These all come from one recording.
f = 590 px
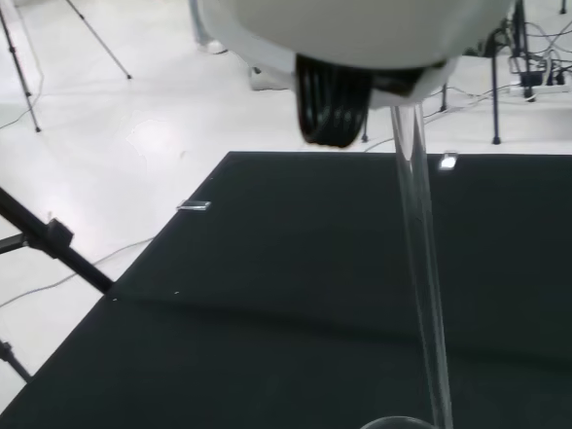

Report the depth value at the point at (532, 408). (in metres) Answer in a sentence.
From the viewpoint of this photo, the point at (532, 408) is 0.477 metres away.
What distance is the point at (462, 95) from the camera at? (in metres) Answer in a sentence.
From the viewpoint of this photo, the point at (462, 95) is 2.581 metres away.
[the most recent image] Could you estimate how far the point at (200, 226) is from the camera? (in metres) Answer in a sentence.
From where the picture was taken, the point at (200, 226) is about 0.780 metres away.
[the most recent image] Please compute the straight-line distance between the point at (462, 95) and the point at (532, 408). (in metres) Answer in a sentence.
The distance from the point at (462, 95) to the point at (532, 408) is 2.282 metres.
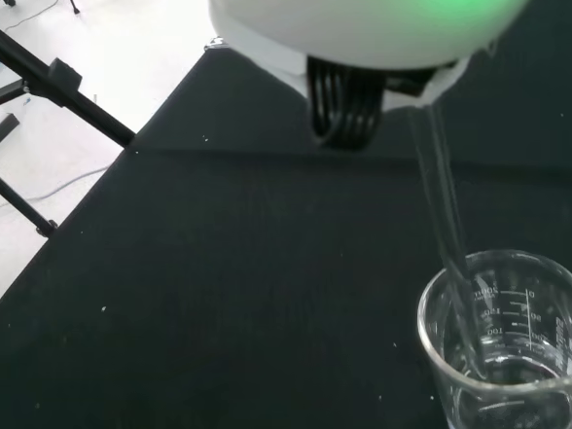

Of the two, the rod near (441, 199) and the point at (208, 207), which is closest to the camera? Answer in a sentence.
The nearer to the camera, of the rod near (441, 199) and the point at (208, 207), is the rod near (441, 199).
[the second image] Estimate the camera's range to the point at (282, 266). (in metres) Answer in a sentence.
The point at (282, 266) appears at a camera distance of 0.427 metres.
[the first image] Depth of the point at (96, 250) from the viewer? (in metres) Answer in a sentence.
The estimated depth of the point at (96, 250) from the camera is 2.116 metres.
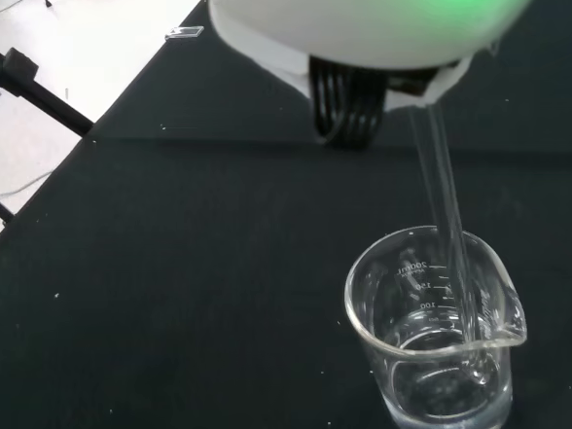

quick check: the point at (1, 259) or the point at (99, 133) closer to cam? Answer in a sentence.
Of the point at (1, 259) and the point at (99, 133), the camera is closer to the point at (1, 259).
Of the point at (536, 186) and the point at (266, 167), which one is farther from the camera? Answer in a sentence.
Of the point at (266, 167) and the point at (536, 186), the more remote from the camera is the point at (266, 167).
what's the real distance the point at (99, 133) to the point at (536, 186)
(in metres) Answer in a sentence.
The distance separating the point at (99, 133) and the point at (536, 186) is roughly 0.406 metres.
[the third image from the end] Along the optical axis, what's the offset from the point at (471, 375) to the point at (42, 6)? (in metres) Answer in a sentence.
Depth-wise, the point at (42, 6) exceeds the point at (471, 375) by 4.818 metres.
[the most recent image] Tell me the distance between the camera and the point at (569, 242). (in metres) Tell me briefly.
The depth of the point at (569, 242) is 0.359 metres.
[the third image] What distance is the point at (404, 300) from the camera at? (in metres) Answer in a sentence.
The z-distance from the camera to the point at (404, 300) is 0.300 metres.
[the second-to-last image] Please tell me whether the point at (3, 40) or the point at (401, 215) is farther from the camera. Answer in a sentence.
Of the point at (3, 40) and the point at (401, 215), the one farther from the camera is the point at (3, 40).
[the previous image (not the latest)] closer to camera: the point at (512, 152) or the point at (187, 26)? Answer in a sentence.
Looking at the point at (512, 152) and the point at (187, 26), the camera sits closer to the point at (512, 152).
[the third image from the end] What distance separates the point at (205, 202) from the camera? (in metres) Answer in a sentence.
The point at (205, 202) lies at roughly 0.824 metres from the camera.
